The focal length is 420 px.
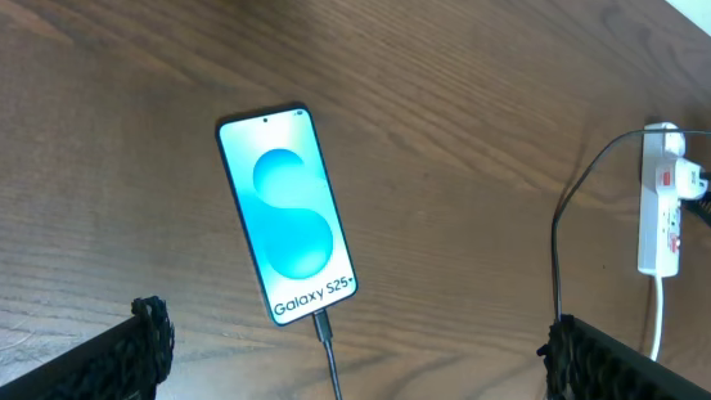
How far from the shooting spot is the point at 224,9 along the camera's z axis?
31.0 cm

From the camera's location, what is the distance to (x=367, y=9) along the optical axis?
0.368 metres

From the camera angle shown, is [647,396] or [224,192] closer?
[647,396]

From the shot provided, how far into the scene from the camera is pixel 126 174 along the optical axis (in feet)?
0.906

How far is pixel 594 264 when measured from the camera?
0.503 m

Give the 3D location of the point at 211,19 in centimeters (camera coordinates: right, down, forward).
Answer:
(-10.6, -13.3, 30.5)

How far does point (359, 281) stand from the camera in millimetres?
354

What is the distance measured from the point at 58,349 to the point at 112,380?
8.95 inches

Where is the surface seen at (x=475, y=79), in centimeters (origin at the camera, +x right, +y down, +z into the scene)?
(12.3, -12.4, 42.4)

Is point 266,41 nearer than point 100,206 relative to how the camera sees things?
No

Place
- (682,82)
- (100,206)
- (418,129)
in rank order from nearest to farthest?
1. (100,206)
2. (418,129)
3. (682,82)

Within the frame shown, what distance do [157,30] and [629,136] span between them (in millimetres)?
569

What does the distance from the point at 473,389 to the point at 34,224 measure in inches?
15.20

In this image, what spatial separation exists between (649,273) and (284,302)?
1.607 feet

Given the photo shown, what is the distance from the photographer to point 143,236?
0.916 ft

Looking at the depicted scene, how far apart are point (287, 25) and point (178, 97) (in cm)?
10.5

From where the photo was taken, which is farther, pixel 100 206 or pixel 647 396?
pixel 100 206

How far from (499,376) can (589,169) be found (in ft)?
0.890

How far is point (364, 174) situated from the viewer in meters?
0.360

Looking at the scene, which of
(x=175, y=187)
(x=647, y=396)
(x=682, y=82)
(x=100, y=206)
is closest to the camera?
(x=647, y=396)

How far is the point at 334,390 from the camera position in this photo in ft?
1.111

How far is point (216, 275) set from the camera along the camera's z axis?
0.300 metres

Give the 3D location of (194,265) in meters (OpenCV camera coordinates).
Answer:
(-0.112, 0.046, 0.293)
